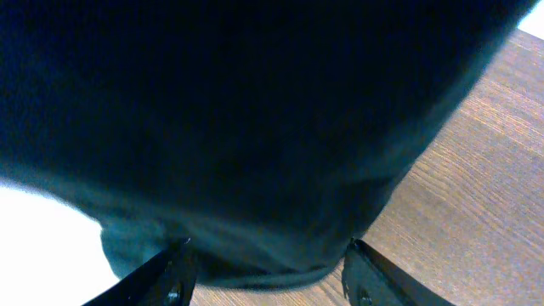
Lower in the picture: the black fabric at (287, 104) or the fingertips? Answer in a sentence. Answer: The fingertips are lower in the picture.
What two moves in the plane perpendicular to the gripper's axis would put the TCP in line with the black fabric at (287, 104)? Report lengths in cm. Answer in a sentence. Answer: Shift 1.2 centimetres to the right and 2.3 centimetres up.
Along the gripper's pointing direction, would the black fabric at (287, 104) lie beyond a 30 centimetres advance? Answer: no
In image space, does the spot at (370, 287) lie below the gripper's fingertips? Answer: Yes.
